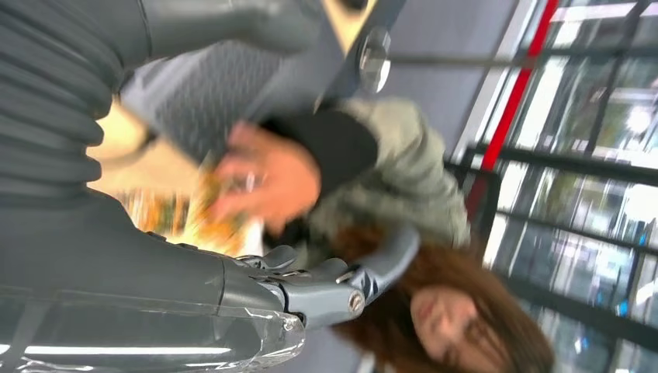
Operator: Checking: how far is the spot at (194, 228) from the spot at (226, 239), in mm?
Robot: approx. 71 mm
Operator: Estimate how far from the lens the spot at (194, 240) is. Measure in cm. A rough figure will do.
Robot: approx. 52 cm
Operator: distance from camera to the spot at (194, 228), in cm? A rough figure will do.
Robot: approx. 52 cm
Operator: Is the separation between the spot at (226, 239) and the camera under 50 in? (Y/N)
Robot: Y
